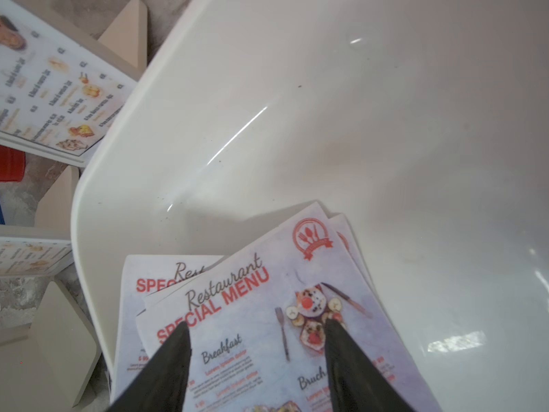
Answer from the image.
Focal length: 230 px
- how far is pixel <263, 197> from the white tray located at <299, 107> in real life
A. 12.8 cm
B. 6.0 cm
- B
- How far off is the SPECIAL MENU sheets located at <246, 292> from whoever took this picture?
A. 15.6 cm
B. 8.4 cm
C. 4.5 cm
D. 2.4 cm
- A
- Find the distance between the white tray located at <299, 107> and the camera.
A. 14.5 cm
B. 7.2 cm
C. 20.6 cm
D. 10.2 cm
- A
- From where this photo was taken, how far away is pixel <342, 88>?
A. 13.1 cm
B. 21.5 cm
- A
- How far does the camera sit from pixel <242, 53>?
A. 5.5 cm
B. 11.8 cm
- B
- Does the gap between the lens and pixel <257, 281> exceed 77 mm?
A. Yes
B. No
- A
